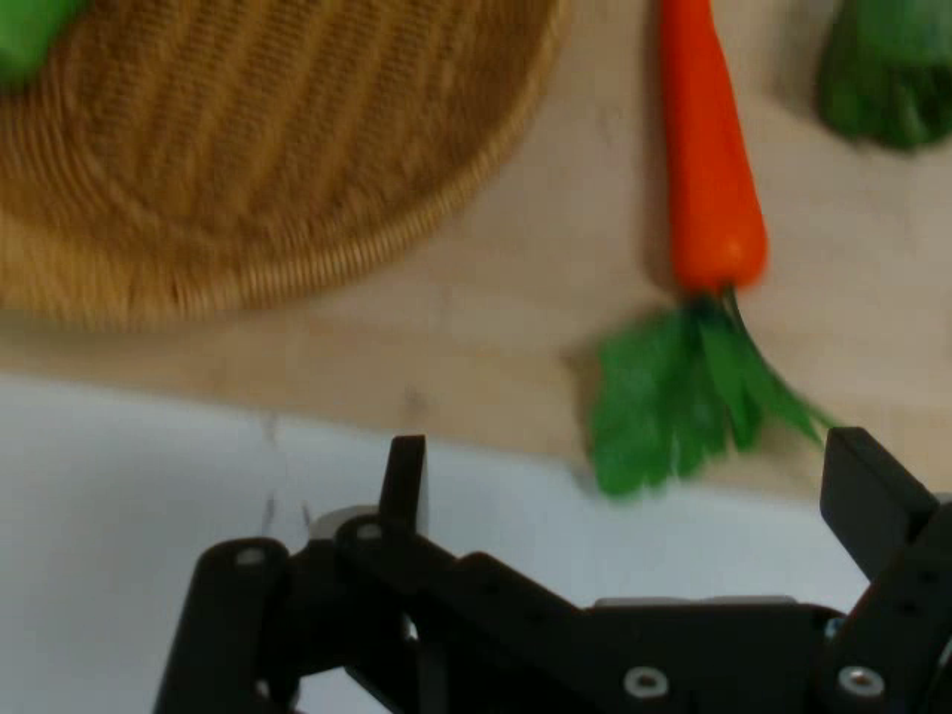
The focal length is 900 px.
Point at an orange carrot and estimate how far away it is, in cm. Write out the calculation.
Position in the image: (711, 164)
Edge pixels: (667, 148), (744, 144)
Apparent size = √((744 - 667)² + (148 - 144)²) = 77 px
Actual size ≈ 3.3 cm
Distance = focal length · actual size / apparent size = 900 · 3.3 / 77 = 38.6 cm
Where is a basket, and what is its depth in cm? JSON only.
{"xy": [299, 281], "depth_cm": 36.1}
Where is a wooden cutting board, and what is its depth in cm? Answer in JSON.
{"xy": [493, 341], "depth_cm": 39.4}
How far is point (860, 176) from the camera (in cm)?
42.6
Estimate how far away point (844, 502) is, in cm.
17.2
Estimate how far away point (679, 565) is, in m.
0.38
